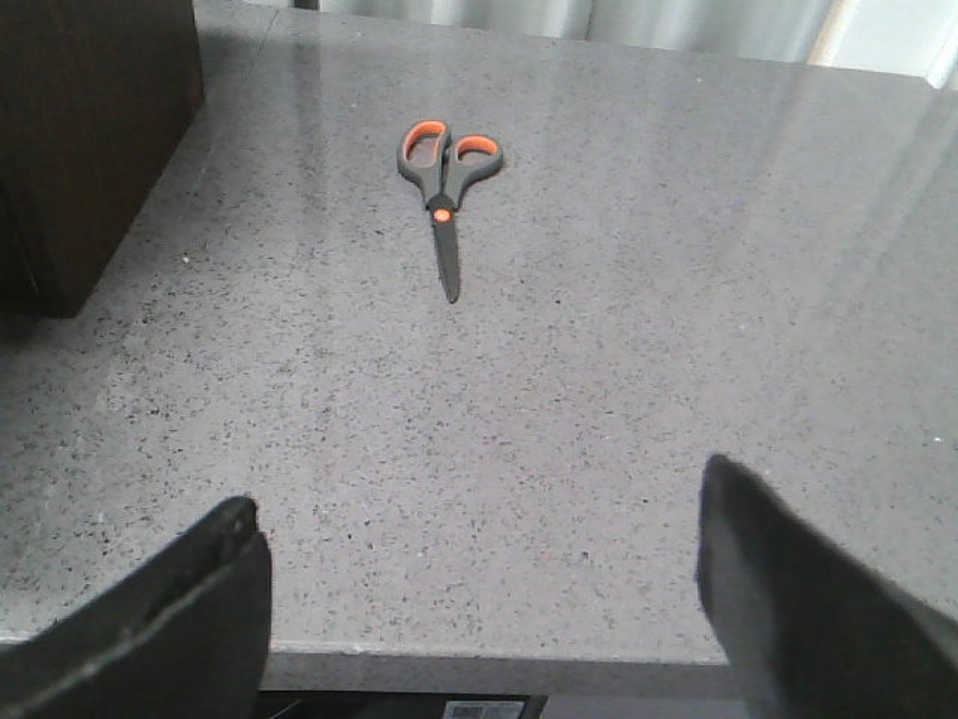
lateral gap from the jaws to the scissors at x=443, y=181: left: 2.9 centimetres
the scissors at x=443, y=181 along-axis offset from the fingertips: 43.9 centimetres
